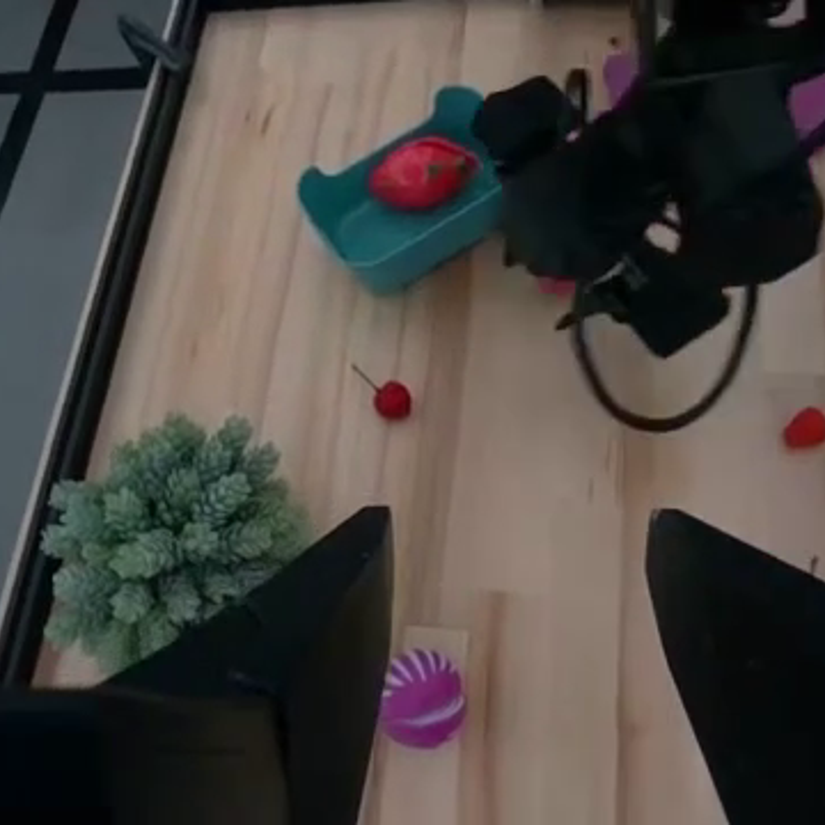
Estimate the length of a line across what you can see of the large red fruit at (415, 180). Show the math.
Physical size: about 6.6 cm
Edge pixels: (391, 205), (454, 142)
Size in the image = sqrt((454 - 391)^2 + (205 - 142)^2) = 89 px
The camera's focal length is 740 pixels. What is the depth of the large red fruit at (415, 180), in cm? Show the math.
Distance = focal length * physical size / size in the image = 740 * 6.6 / 89 = 54.9 cm
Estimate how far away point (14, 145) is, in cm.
180.4
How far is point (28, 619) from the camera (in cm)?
48.9
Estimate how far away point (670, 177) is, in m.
0.337
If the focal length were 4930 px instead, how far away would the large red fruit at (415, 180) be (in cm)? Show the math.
Distance = focal length * physical size / size in the image = 4930 * 6.6 / 89 = 365.6 cm
